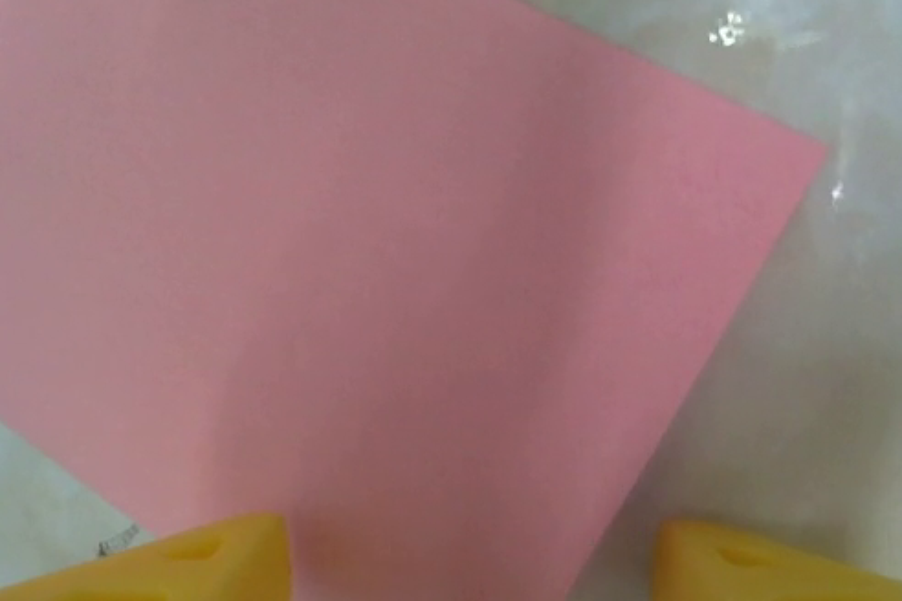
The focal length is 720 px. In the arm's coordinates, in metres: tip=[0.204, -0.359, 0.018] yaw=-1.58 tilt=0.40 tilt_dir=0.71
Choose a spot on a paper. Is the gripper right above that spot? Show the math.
Paper: pixel (279, 218)
Where the gripper would land: (484, 525)
Error right in the picture ≈ -0.029 m
Error up in the picture ≈ 0.043 m
Picture right, in the arm's axes = (cos(yaw), sin(yaw)) = (cos(-1.58), sin(-1.58)) = (-0.009, -1.000)
Picture up, in the arm's axes = (-sin(yaw), cos(yaw)) = (1.000, -0.009)
Move = error right × picture right + error up × picture up = -0.029 × (-0.009, -1.000) + 0.043 × (1.000, -0.009) = (0.043, 0.029) m
Goal = tip + move = (0.204, -0.359) + (0.043, 0.029) = (0.247, -0.330) m
Length of the move = √(0.043² + 0.029²) = 0.052 m
Lined up (within 0.02 m)? 0.052 ≥ 0.02, so no
